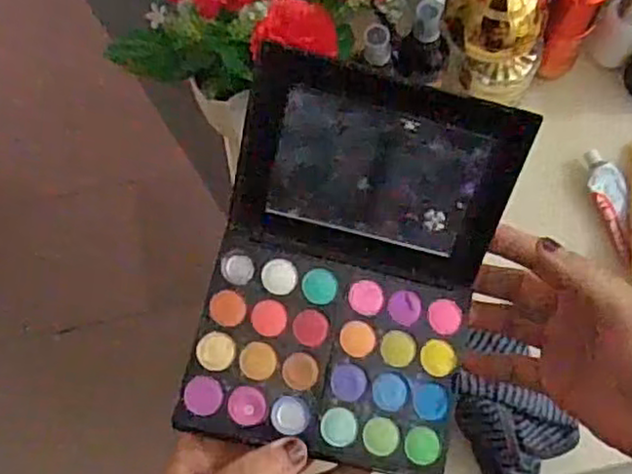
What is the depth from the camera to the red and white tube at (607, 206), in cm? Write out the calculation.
Edge pixels: (585, 154), (630, 258)
Physical span across the line of sight ≈ 9.3 cm
Span in the image = sqrt((630 - 585)^2 + (258 - 154)^2) = 113 px
Focal length ≈ 690 px
Distance from the camera = focal length * physical span / span in the image = 690 * 9.3 / 113 = 56.8 cm
